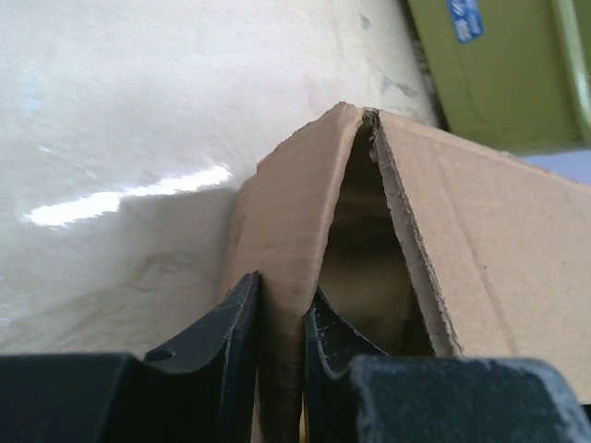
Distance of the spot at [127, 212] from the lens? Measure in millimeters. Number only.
242
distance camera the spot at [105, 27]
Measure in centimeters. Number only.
23.7
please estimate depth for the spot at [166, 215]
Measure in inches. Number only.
10.2
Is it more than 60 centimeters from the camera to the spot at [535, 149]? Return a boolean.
false
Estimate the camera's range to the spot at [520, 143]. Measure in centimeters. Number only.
40.7
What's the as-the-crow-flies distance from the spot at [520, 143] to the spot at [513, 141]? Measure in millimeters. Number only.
7
